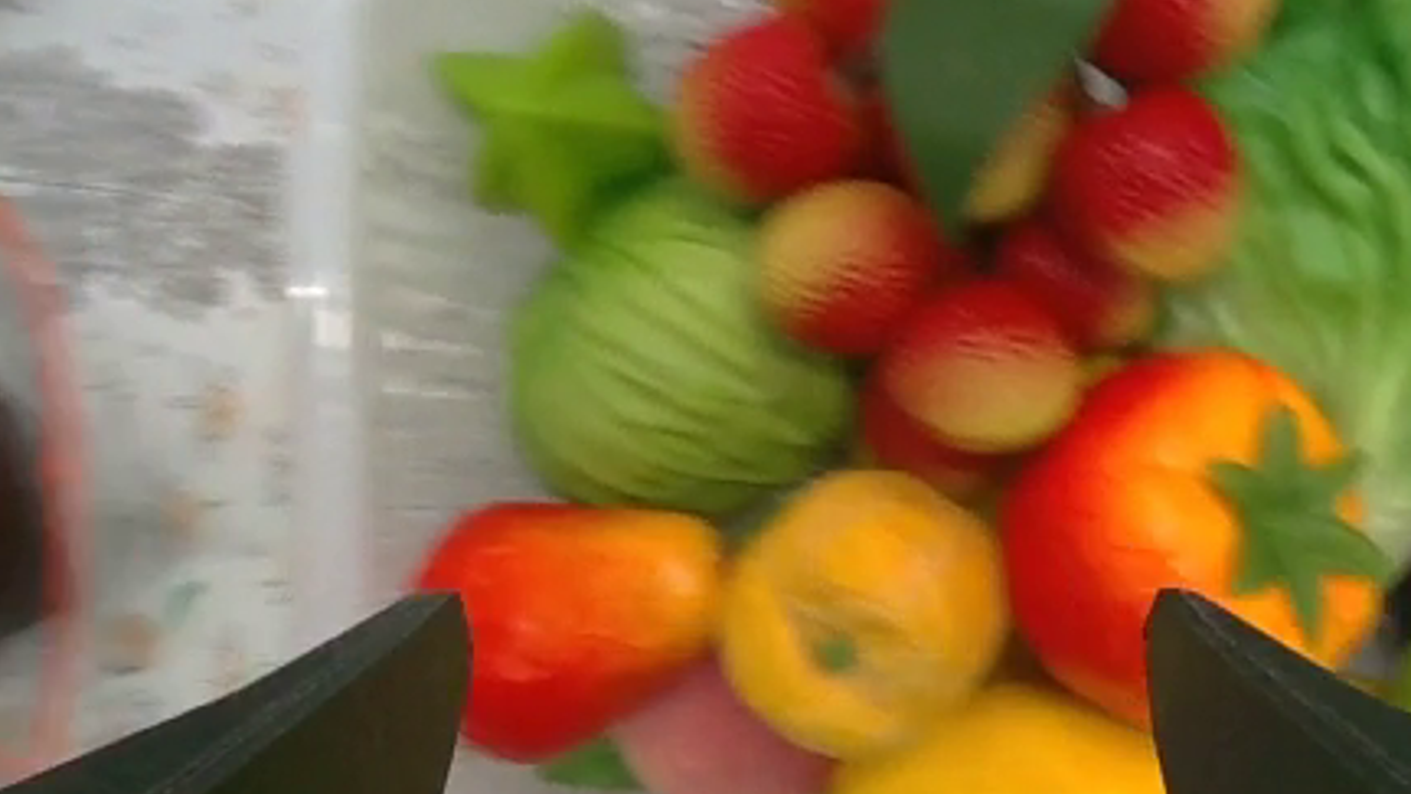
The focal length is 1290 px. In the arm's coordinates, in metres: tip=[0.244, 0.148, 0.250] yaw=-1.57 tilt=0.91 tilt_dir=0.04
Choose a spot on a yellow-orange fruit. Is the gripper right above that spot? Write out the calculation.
Yellow-orange fruit: at (863, 609)
Spot straight below the gripper: (838, 571)
Gap right in the picture ≈ 0.005 m
Gap up in the picture ≈ -0.008 m
Picture right, in the arm's axes = (cos(yaw), sin(yaw)) = (cos(-1.57), sin(-1.57)) = (0.001, -1.000)
Picture up, in the arm's axes = (-sin(yaw), cos(yaw)) = (1.000, 0.001)
Move = gap right × picture right + gap up × picture up = 0.005 × (0.001, -1.000) + (-0.008) × (1.000, 0.001) = (-0.008, -0.005) m
Target = tip + move = (0.244, 0.148) + (-0.008, -0.005) = (0.236, 0.143) m
Distance to move = √((-0.008)² + (-0.005)²) = 0.009 m
Lined up (within 0.02 m)? 0.009 < 0.02, so yes
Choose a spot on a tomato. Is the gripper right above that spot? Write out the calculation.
Tomato: at (1190, 517)
Spot straight below the gripper: (838, 571)
Gap right in the picture ≈ 0.067 m
Gap up in the picture ≈ 0.011 m
Picture right, in the arm's axes = (cos(yaw), sin(yaw)) = (cos(-1.57), sin(-1.57)) = (0.001, -1.000)
Picture up, in the arm's axes = (-sin(yaw), cos(yaw)) = (1.000, 0.001)
Move = gap right × picture right + gap up × picture up = 0.067 × (0.001, -1.000) + 0.011 × (1.000, 0.001) = (0.011, -0.067) m
Target = tip + move = (0.244, 0.148) + (0.011, -0.067) = (0.255, 0.081) m
Distance to move = √(0.011² + (-0.067)²) = 0.068 m
Lined up (within 0.02 m)? 0.068 ≥ 0.02, so no
